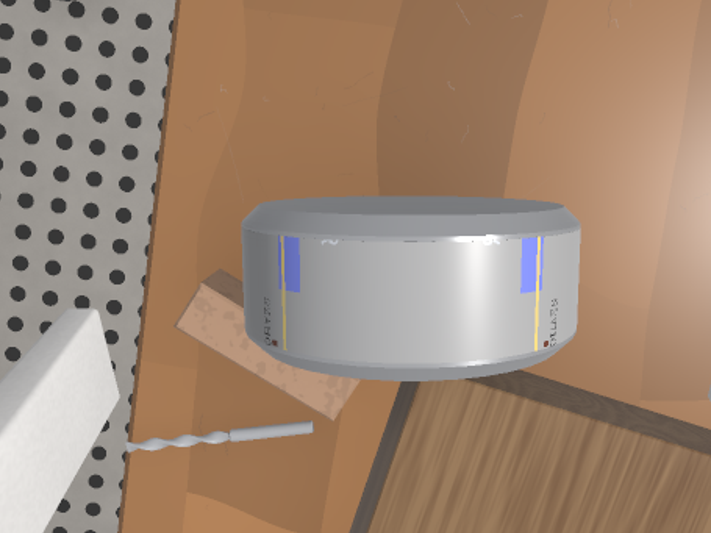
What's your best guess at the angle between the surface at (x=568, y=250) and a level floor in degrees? 55°
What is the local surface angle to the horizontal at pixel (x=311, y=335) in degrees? 33°
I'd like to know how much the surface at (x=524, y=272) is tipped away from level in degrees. 31°
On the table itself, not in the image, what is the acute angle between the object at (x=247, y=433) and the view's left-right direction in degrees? 6°
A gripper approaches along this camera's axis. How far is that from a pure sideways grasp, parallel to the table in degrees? 81°
